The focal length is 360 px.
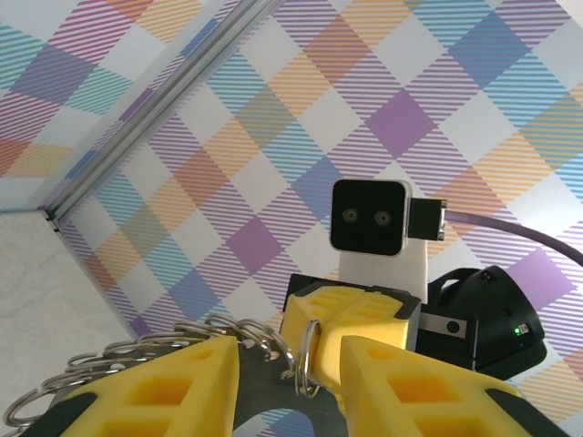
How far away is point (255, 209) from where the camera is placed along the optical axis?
701mm

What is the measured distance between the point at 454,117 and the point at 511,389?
0.621 m

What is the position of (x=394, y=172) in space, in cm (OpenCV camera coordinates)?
(19.2, -8.3, 63.2)

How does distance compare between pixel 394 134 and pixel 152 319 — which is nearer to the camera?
pixel 394 134

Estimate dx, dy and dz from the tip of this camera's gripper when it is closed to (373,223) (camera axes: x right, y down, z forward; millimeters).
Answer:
(48, -33, 105)

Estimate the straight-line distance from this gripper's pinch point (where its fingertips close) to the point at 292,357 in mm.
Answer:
34

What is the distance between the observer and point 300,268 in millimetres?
691

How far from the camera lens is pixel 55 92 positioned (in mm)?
531

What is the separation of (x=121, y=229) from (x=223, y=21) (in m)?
0.472

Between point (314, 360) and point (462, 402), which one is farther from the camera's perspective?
point (314, 360)

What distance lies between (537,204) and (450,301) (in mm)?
461

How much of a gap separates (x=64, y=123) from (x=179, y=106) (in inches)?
8.25

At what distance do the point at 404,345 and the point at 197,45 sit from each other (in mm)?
677

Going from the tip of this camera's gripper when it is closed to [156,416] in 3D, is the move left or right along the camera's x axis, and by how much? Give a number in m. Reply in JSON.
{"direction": "left", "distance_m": 0.022}

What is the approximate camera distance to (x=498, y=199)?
0.595 meters

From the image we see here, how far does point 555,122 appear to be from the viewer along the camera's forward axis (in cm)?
56.3

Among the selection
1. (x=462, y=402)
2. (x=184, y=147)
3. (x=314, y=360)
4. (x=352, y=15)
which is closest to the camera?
(x=462, y=402)

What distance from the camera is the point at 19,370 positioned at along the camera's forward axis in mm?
506

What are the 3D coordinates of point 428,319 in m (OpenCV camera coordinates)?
(0.075, 0.052, 0.188)

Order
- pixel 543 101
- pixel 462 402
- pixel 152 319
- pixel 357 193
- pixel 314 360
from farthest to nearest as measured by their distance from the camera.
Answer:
pixel 152 319 > pixel 543 101 > pixel 357 193 > pixel 314 360 > pixel 462 402

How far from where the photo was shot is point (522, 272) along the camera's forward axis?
599mm

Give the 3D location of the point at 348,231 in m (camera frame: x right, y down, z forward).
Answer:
(0.035, 0.007, 0.205)

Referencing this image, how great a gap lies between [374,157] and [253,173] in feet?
0.752

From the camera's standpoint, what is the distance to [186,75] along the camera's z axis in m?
0.677

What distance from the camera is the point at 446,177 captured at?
61.2 cm

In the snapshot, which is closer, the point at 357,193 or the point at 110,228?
the point at 357,193

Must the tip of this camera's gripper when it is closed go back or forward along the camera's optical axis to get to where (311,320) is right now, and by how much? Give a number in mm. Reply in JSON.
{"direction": "forward", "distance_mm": 34}
